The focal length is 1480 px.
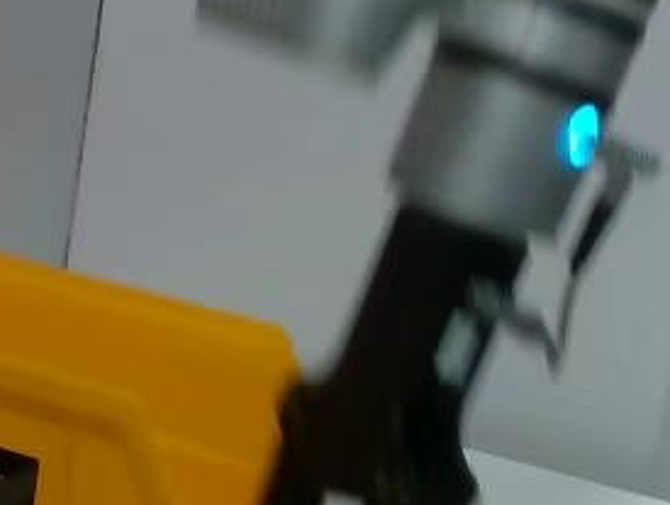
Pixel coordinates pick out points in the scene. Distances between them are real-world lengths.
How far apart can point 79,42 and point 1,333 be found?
32.3 centimetres

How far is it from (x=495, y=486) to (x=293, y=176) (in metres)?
0.236

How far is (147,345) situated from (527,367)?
1.155ft

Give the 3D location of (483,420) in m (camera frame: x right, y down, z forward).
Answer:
(0.094, 0.106, 0.940)

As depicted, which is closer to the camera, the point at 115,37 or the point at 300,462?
the point at 300,462

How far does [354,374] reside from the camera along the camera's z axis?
18.00 inches

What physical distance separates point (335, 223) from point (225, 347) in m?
0.321

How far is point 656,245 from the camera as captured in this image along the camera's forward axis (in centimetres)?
89.7

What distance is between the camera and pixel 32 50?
87.5cm

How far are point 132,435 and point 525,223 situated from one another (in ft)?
0.508

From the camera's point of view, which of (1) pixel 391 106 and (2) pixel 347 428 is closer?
(2) pixel 347 428

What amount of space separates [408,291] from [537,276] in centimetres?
47.5

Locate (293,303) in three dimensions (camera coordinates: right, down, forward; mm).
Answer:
(-27, 33, 957)

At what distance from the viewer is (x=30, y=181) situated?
0.910 metres

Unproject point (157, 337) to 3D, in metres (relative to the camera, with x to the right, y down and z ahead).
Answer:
(-0.077, 0.037, 0.638)

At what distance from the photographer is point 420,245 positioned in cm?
44.9

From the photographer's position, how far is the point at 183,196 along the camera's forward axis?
0.961 m

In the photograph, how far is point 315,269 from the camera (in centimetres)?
94.9

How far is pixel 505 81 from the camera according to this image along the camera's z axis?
44.0cm

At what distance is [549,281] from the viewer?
3.001ft
